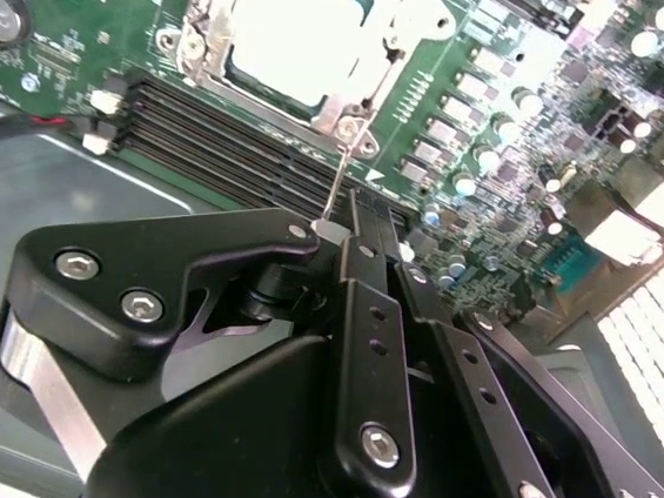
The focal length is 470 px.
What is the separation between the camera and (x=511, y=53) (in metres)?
0.18

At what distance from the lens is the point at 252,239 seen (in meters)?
0.10

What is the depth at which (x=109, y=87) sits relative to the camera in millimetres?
182

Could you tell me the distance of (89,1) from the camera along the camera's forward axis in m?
0.18

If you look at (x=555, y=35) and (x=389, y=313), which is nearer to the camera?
(x=389, y=313)

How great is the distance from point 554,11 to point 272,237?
0.14 metres

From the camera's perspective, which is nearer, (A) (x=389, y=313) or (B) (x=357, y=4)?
(A) (x=389, y=313)

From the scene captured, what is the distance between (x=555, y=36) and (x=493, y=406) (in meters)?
0.15

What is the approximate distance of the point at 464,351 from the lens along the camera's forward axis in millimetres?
97

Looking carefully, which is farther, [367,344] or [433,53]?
[433,53]

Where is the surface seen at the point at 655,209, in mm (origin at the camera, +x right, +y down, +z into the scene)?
(122, -15, 177)

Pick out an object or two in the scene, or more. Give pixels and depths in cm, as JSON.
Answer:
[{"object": "thin locking lever", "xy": [340, 169], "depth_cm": 20.1}, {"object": "cpu cover", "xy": [212, 28], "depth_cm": 17.7}]

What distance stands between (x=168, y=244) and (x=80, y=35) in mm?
155

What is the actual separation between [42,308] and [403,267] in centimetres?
8.9

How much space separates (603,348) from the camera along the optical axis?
7.46 inches

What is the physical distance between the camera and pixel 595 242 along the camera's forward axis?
185 millimetres

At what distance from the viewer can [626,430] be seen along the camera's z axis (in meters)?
0.16

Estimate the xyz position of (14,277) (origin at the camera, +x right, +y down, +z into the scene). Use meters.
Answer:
(-0.048, 0.004, 0.069)
